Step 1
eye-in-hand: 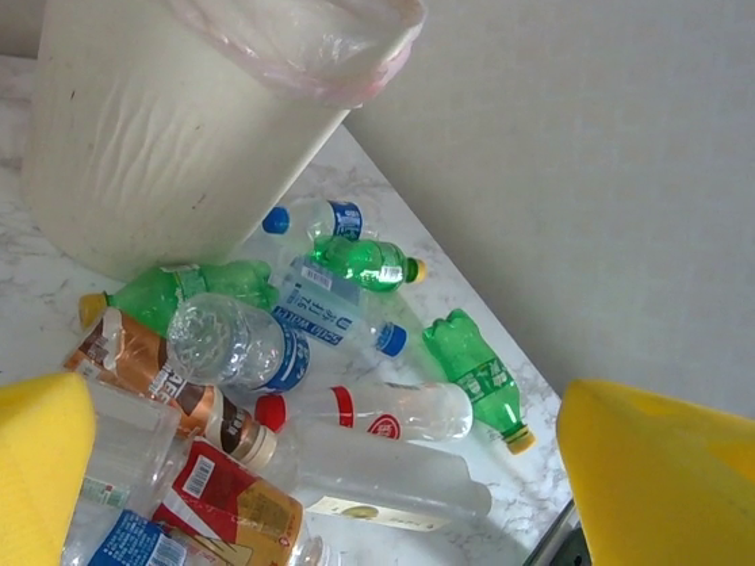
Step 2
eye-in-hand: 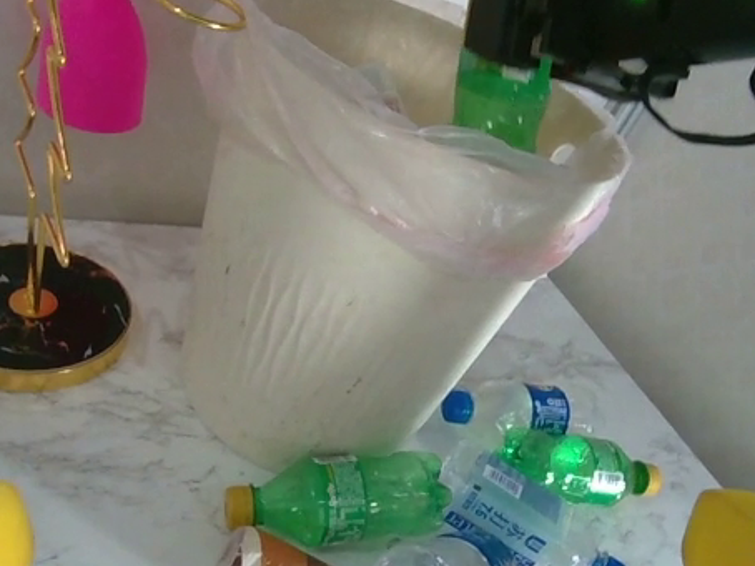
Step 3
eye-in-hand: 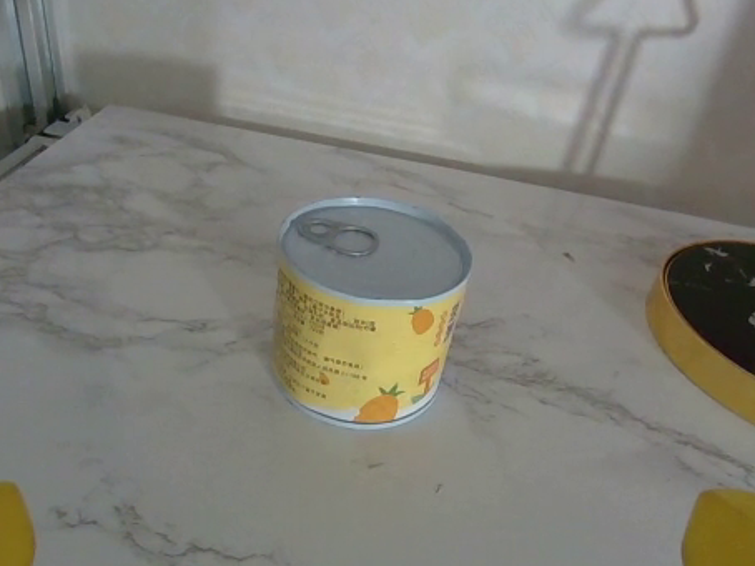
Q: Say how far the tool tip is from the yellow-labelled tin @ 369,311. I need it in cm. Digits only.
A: 13.3
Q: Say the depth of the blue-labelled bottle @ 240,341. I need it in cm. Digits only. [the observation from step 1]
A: 34.9
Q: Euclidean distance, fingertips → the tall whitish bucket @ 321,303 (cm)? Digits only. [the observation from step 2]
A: 29.8
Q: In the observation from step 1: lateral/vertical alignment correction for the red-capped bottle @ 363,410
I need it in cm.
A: right 3.1, down 27.7
